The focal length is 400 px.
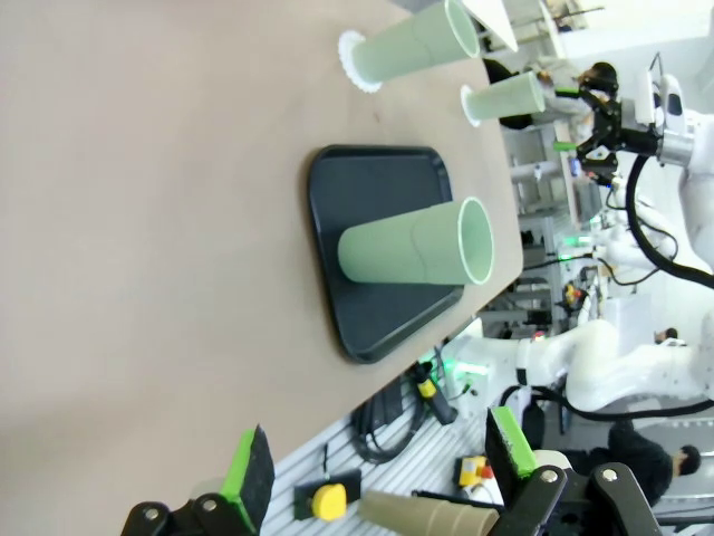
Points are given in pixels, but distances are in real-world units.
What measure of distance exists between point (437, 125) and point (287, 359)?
0.506 metres

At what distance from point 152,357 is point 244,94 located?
26.6 centimetres

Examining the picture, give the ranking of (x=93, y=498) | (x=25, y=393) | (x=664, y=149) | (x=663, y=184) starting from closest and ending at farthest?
1. (x=25, y=393)
2. (x=93, y=498)
3. (x=664, y=149)
4. (x=663, y=184)

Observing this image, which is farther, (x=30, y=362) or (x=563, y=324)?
(x=563, y=324)

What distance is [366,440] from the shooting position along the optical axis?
27.38 inches

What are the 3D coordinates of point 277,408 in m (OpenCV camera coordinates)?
(-0.079, 0.133, 0.384)

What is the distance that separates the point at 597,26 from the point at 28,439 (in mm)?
4308

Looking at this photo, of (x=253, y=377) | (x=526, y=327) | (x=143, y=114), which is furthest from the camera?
(x=526, y=327)

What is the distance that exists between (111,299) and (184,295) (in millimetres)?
66

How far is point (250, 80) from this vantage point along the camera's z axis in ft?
1.241

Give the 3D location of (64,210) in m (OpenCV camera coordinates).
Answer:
(-0.214, -0.046, 0.240)

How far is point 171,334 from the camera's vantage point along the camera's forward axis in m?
0.306

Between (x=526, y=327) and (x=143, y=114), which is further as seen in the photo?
(x=526, y=327)

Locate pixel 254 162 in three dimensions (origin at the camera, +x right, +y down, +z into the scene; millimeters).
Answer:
(-101, -110, 382)

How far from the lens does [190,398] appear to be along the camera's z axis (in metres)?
0.313

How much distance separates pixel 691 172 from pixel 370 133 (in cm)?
48.1

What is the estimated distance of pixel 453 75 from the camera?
0.775 metres

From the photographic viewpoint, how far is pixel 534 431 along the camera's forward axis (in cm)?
214.2

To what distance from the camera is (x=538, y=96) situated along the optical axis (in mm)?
713

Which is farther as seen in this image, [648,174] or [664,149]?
[648,174]

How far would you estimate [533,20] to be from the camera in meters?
2.967

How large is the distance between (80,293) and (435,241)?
0.304 m

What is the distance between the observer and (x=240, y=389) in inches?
13.89
